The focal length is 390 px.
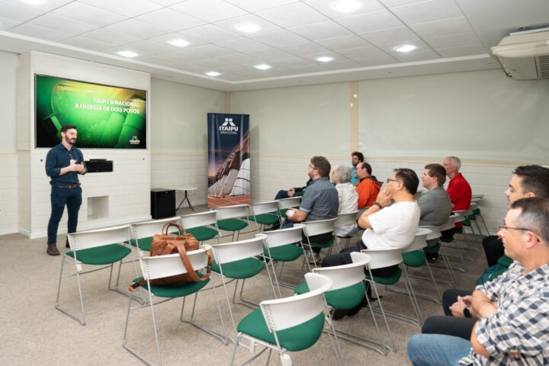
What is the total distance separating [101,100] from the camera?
710 cm

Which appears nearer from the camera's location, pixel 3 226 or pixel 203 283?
pixel 203 283

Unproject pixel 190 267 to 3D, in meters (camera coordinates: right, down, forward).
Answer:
(-0.60, 0.60, 2.78)

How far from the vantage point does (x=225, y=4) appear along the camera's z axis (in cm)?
420

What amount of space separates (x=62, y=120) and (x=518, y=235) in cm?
688

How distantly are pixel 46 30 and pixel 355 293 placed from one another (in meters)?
5.24

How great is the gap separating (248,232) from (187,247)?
11.7 ft

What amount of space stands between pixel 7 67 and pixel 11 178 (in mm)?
1826

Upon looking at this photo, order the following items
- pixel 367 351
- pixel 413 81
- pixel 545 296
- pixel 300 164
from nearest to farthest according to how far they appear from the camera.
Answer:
1. pixel 545 296
2. pixel 367 351
3. pixel 413 81
4. pixel 300 164

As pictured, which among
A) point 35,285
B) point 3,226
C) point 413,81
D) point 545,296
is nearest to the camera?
point 545,296

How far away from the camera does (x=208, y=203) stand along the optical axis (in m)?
9.31

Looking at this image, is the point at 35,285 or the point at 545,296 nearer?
the point at 545,296

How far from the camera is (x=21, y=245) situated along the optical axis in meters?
5.82

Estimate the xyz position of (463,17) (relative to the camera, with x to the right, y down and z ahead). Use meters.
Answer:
(2.13, -1.86, 4.38)

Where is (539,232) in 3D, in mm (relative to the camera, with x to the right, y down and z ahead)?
(1065, 198, 1565)

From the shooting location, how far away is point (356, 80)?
27.2ft

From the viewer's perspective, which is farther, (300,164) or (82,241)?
(300,164)

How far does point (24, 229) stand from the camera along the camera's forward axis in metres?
6.53

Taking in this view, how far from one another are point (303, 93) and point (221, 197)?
10.3 feet

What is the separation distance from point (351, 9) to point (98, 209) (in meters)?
5.82

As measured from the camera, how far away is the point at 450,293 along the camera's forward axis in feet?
8.52

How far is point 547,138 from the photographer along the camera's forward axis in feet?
21.2

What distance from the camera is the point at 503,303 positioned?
1532mm
